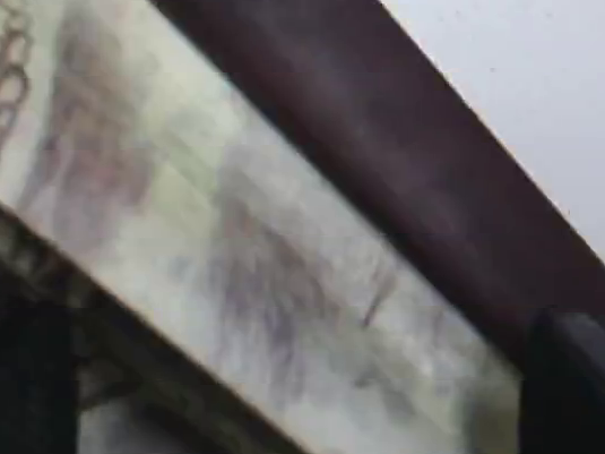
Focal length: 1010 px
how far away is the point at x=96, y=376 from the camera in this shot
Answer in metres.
0.132 m

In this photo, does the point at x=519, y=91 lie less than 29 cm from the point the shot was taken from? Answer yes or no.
yes

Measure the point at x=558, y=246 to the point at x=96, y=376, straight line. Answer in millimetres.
70 mm

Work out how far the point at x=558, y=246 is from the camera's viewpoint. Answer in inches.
6.0 in

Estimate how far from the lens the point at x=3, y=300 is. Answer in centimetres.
12.9 cm

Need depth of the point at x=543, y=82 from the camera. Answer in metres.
0.159 m

